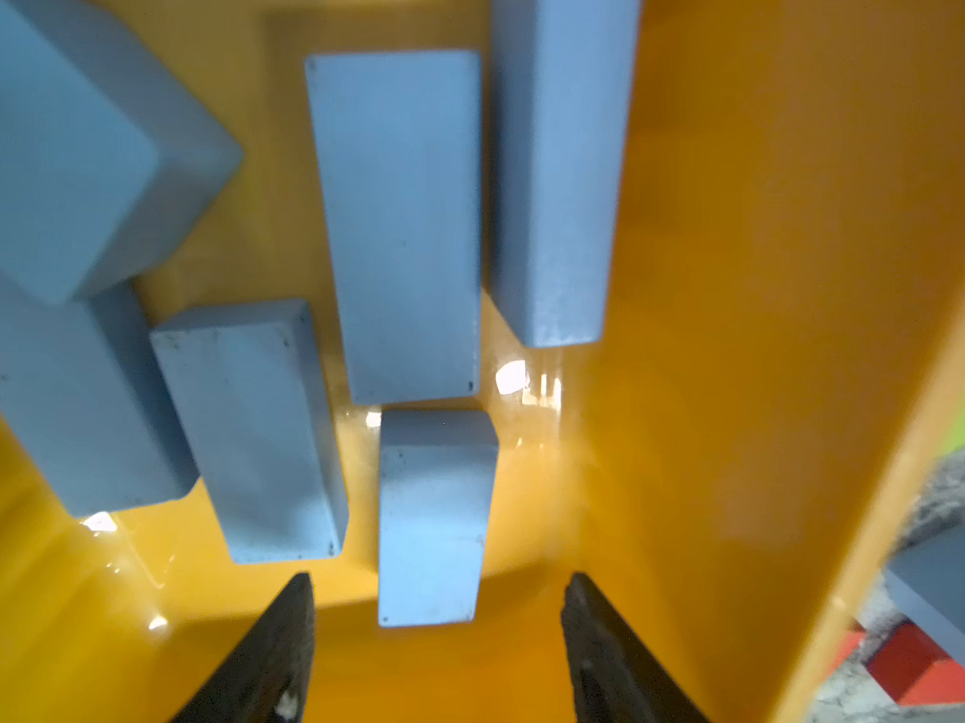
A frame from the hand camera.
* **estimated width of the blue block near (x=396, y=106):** 27 millimeters
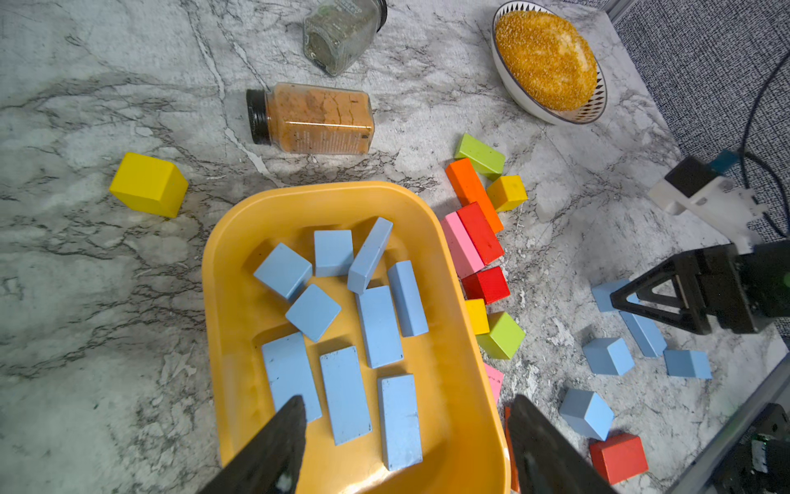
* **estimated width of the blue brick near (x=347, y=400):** 28 millimeters
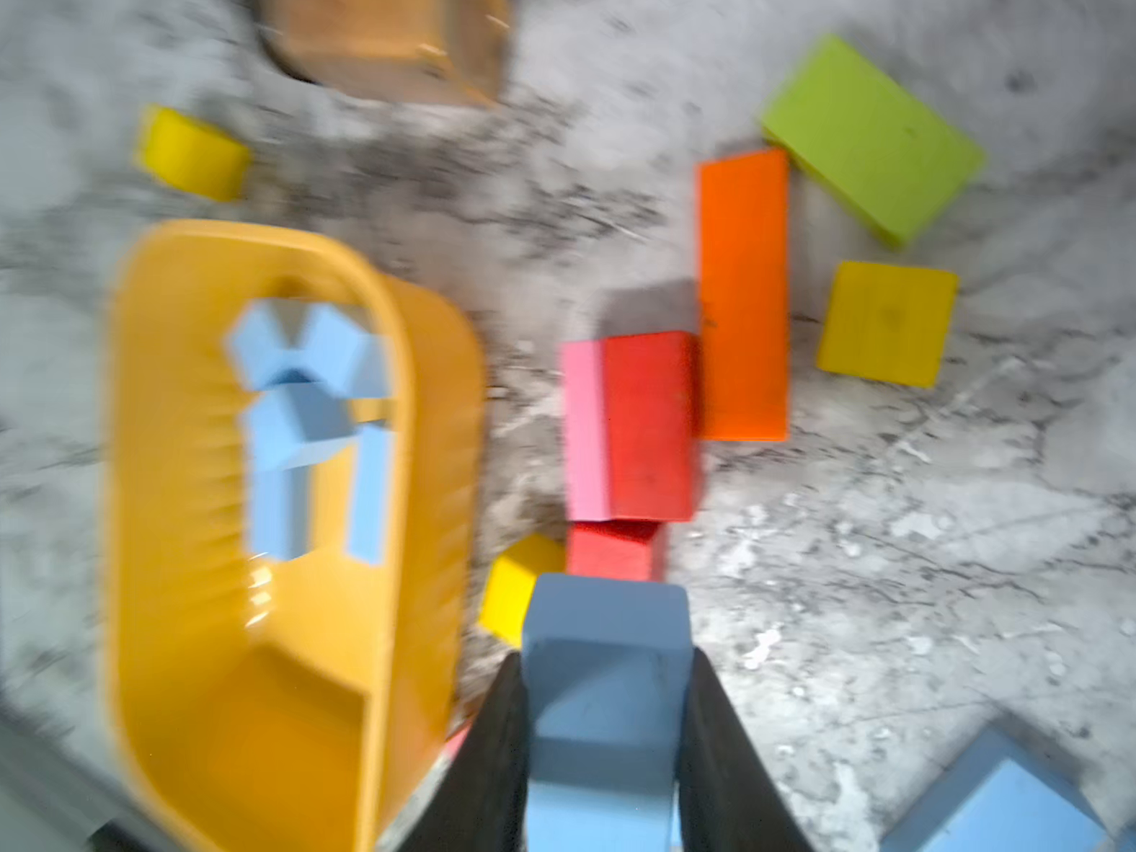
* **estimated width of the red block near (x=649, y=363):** 31 millimeters
